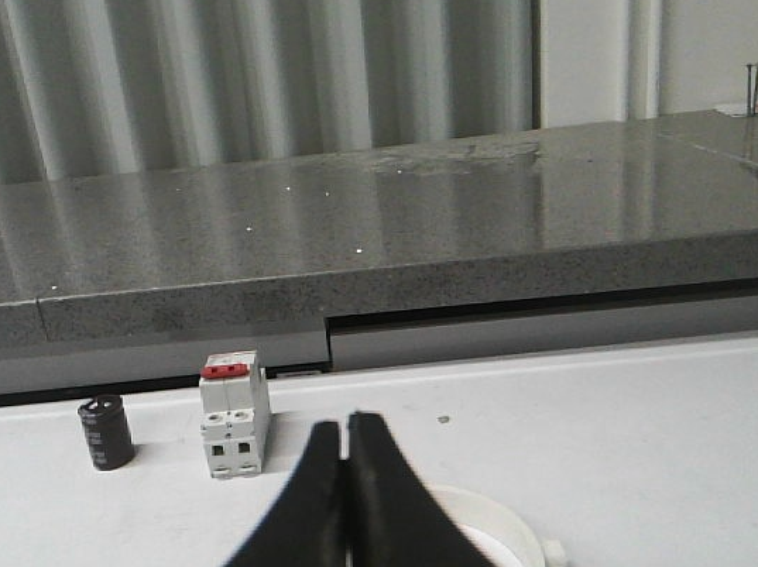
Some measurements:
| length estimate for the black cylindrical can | 5.2 cm |
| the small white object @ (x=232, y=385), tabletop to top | 7.0 cm |
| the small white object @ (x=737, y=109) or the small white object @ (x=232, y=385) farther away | The small white object @ (x=737, y=109) |
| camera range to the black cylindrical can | 49.1 cm |
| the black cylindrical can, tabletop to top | 4.7 cm |
